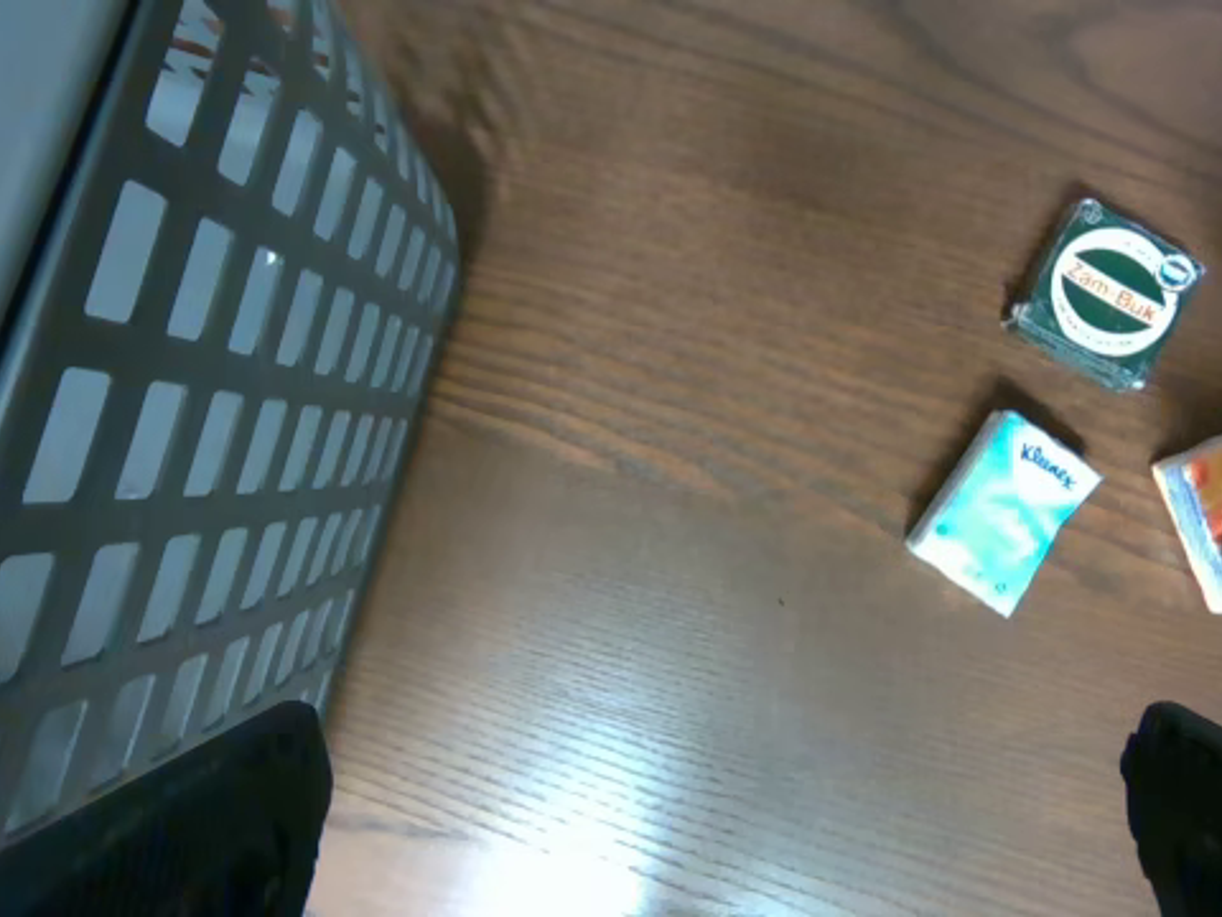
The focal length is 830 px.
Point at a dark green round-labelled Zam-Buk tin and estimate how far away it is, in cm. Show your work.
Position in the image: (1116, 278)
Edge pixels: (1068, 363), (1144, 228)
Span in the image = √((1144 − 1068)² + (363 − 228)²) = 155 px
Physical span ≈ 6.7 cm
Distance = focal length × physical span / span in the image = 830 × 6.7 / 155 = 35.9 cm
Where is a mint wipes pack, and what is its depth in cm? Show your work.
Position in the image: (1022, 482)
Edge pixels: (955, 582), (1052, 439)
Span in the image = √((1052 − 955)² + (582 − 439)²) = 173 px
Physical span ≈ 7.3 cm
Distance = focal length × physical span / span in the image = 830 × 7.3 / 173 = 35.0 cm
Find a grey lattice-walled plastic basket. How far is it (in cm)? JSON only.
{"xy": [179, 263], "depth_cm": 17.0}
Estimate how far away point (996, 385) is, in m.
0.382
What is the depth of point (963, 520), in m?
0.349
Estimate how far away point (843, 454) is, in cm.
38.2
